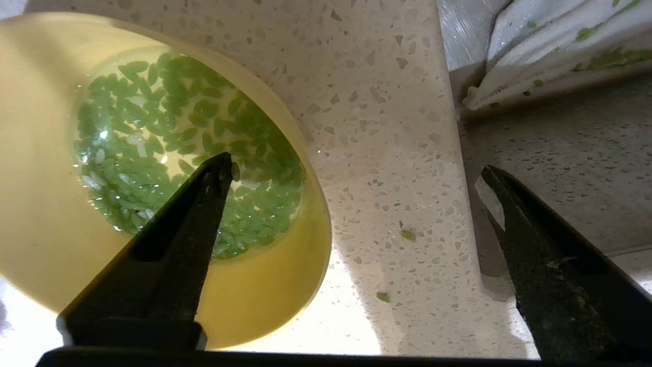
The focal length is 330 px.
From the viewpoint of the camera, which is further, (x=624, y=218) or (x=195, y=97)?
(x=624, y=218)

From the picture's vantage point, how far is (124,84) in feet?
0.447

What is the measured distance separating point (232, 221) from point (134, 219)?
4.9 cm

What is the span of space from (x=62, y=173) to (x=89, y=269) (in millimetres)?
44

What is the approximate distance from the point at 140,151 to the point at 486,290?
7.29 inches

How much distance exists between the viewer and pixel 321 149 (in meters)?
0.139

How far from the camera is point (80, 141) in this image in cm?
14.6

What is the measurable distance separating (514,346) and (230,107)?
0.206 m

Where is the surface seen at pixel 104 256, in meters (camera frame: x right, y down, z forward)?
(-0.103, 0.033, 0.151)

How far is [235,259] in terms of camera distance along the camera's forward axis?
0.535 ft

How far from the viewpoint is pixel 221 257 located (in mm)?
164

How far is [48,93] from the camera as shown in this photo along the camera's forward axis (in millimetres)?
127

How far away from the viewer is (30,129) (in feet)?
0.420

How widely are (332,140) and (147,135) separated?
82mm

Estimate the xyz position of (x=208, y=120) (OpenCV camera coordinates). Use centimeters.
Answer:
(-5.1, -2.7, 14.0)

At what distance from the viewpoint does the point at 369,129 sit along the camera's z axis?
134 millimetres

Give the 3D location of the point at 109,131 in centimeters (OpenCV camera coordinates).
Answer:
(-9.7, -2.4, 14.4)

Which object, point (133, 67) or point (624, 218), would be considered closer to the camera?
point (133, 67)

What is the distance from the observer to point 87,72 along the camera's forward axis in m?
0.133
